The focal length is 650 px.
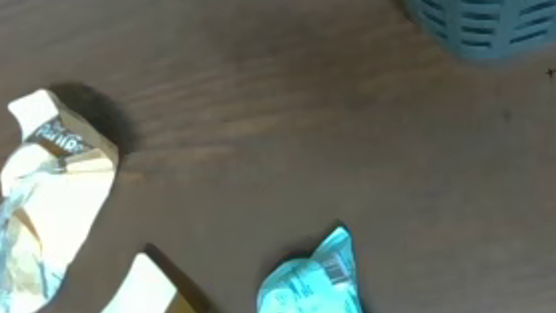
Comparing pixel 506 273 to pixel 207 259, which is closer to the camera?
pixel 506 273

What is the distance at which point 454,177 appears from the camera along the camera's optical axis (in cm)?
45.4

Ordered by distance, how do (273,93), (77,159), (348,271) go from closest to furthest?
(348,271) → (77,159) → (273,93)

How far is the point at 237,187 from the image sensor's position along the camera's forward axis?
18.88 inches

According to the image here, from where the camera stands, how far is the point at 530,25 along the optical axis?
0.410 metres

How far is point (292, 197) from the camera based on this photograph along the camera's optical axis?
18.51 inches

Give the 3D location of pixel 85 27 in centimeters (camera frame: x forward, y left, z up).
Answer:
(54.7, 16.7, 11.3)

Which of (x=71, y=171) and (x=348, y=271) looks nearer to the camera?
(x=348, y=271)

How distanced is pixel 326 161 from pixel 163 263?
0.138 metres

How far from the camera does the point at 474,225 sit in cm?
44.3

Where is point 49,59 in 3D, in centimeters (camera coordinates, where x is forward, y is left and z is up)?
(54.6, 19.9, 8.6)

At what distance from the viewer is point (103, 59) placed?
0.535 meters

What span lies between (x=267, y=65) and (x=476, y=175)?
16.5cm

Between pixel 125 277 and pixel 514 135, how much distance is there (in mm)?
282

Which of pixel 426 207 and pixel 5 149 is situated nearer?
pixel 426 207

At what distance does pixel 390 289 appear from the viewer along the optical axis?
17.34 inches

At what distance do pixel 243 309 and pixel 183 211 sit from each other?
8.5 cm

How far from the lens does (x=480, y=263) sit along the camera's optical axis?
0.436m

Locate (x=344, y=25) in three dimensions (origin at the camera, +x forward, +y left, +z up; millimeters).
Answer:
(500, -46, 97)

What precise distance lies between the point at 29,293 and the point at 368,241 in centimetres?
24.5

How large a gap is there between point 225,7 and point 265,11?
34 millimetres

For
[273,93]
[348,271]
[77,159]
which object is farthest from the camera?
[273,93]

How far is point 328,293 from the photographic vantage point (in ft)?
1.325
